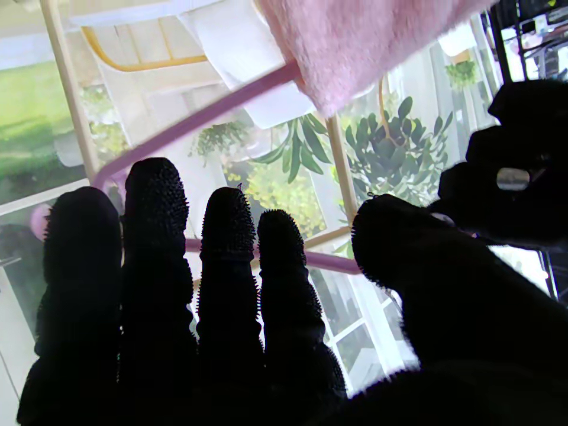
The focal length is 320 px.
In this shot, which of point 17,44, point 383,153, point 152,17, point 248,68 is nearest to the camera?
point 17,44

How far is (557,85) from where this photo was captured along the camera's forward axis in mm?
177

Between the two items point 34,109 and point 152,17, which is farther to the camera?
point 152,17

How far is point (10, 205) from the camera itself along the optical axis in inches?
15.07

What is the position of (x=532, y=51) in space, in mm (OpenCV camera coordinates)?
(2425, -1598, 3547)

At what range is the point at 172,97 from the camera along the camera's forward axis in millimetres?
499

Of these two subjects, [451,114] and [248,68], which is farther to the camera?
[451,114]

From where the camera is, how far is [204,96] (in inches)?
20.67

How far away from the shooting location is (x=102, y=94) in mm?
446

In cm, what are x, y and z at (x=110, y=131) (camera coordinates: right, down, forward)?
(-25.6, -12.1, 44.8)

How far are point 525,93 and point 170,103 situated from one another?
0.45 meters

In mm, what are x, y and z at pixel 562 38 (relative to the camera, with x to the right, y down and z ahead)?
(2588, -1636, 3398)

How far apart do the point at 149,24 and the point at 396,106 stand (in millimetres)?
497

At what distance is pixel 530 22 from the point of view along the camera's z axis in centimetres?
346.1

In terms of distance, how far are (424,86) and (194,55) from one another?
0.48 metres

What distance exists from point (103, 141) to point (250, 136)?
23.8 cm

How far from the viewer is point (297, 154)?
0.61 m

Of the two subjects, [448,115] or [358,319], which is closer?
[358,319]

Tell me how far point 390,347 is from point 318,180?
14.17 inches

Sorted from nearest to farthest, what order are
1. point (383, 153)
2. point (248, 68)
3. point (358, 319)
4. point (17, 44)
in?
point (17, 44)
point (248, 68)
point (358, 319)
point (383, 153)

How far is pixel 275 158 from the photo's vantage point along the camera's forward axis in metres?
0.59

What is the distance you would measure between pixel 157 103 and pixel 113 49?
9.9 cm

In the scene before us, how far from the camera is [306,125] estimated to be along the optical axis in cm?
62.6
